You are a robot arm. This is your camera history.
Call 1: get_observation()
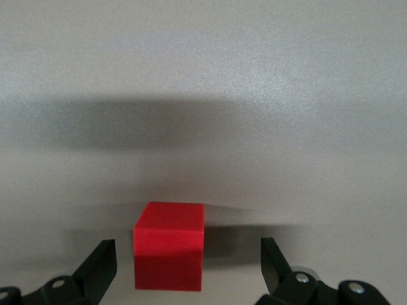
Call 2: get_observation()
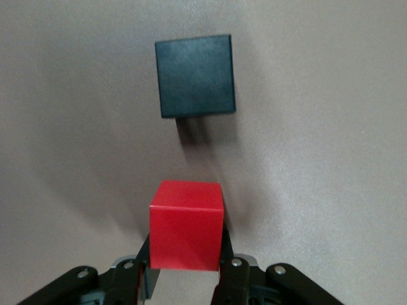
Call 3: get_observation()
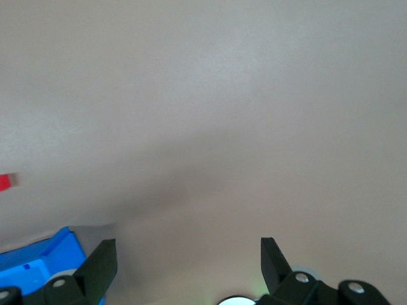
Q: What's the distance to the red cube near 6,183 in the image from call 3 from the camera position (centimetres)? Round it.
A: 60
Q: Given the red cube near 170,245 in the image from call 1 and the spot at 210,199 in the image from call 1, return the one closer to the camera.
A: red cube near 170,245 in the image from call 1
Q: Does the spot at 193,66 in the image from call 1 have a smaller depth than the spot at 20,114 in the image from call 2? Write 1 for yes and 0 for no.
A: 1
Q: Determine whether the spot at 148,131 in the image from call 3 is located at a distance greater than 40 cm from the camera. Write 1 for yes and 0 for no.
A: 1
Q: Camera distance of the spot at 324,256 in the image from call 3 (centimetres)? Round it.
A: 67
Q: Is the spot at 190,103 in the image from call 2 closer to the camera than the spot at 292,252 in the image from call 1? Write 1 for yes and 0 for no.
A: 1
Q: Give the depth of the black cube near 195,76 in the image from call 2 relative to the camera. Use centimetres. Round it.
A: 10
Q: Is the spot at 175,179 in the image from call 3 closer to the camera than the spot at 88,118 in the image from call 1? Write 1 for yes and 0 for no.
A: 0
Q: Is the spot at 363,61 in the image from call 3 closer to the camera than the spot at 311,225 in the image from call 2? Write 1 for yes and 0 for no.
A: 0
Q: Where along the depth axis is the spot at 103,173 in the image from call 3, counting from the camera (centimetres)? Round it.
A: 62
